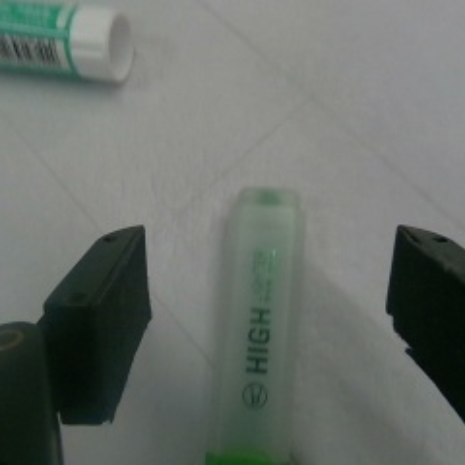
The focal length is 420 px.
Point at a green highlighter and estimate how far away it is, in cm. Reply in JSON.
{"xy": [264, 225], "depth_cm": 13.2}
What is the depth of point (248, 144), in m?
0.16
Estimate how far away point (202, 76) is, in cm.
16.5
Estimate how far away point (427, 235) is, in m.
0.09
